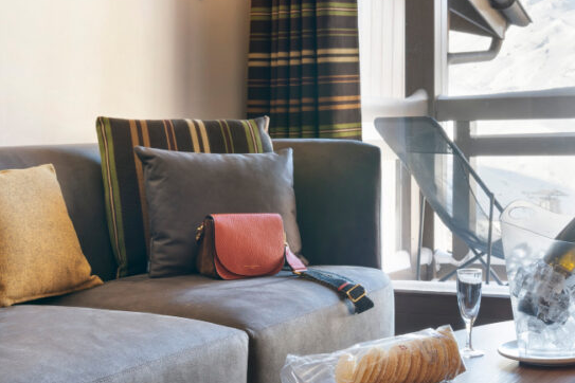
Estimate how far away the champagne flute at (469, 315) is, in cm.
210.9
